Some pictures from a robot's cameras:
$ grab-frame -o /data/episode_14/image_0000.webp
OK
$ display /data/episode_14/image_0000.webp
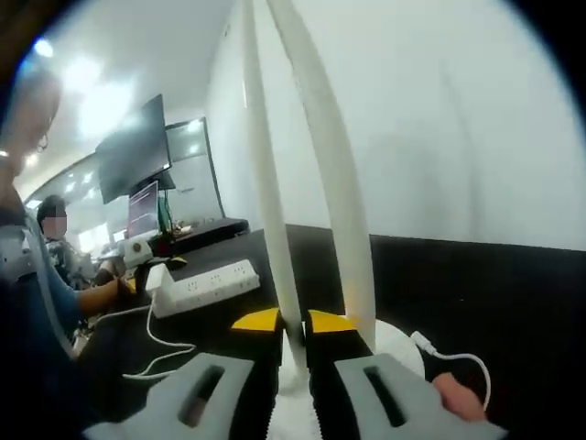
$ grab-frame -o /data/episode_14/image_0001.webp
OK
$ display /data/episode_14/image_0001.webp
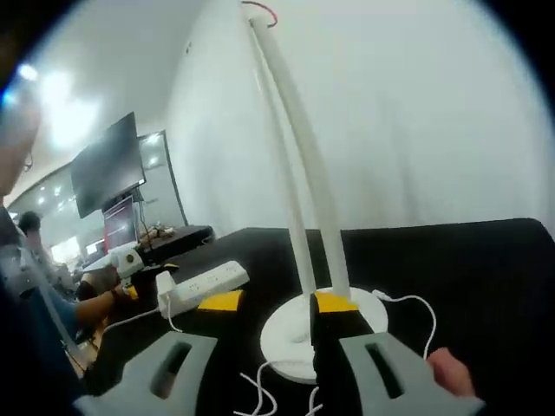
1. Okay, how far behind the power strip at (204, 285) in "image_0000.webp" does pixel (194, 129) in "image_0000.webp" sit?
2.098 m
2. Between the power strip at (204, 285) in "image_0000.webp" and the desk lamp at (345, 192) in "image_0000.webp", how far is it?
0.288 m
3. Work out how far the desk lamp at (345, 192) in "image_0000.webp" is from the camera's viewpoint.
0.084 m
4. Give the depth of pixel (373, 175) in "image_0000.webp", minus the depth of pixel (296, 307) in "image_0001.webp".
0.185 m
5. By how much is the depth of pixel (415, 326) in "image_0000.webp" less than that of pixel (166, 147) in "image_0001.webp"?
2.190 m
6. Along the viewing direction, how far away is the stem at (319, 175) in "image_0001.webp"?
0.155 m
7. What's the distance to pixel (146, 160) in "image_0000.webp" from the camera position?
0.631 m
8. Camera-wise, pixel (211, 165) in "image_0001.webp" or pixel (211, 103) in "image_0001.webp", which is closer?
pixel (211, 103) in "image_0001.webp"
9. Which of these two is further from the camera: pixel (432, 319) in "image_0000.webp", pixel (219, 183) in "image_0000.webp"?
pixel (219, 183) in "image_0000.webp"
